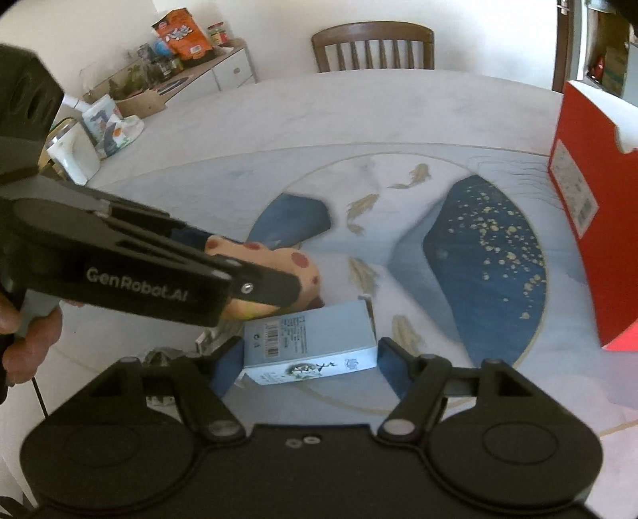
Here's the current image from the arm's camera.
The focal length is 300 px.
The surface at 346,82 or the surface at 515,187: which one is farther away from the camera?
(1) the surface at 346,82
(2) the surface at 515,187

1

Depth reading at the surface at 432,241?
(1) 2.7 cm
(2) 5.4 cm
(3) 10.7 cm
(4) 21.3 cm

4

is the surface at 468,47 further away than 50 cm from cam
(1) No
(2) Yes

2

Depth of the surface at 294,46 from the viewer?
(1) 298.1 cm
(2) 93.8 cm
(3) 531.5 cm
(4) 167.2 cm

2

Hey, which is nearer the camera, the surface at 208,49 or the surface at 337,307?
(1) the surface at 337,307
(2) the surface at 208,49

1

need distance the surface at 294,46 to the surface at 468,47
(1) 69.4 cm
(2) 36.6 cm

1

